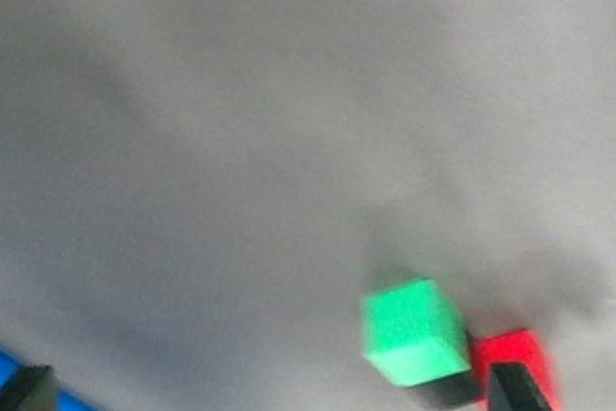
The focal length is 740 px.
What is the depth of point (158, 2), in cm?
26.2
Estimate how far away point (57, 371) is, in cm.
43.3
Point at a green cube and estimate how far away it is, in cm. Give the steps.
Position in the image: (415, 343)
Edge pixels: (399, 287), (426, 382)
Size in the image = √((426 - 399)² + (382 - 287)²) = 99 px
Physical size ≈ 4.8 cm
Distance from the camera = focal length × physical size / size in the image = 740 × 4.8 / 99 = 35.9 cm
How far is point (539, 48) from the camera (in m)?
0.28
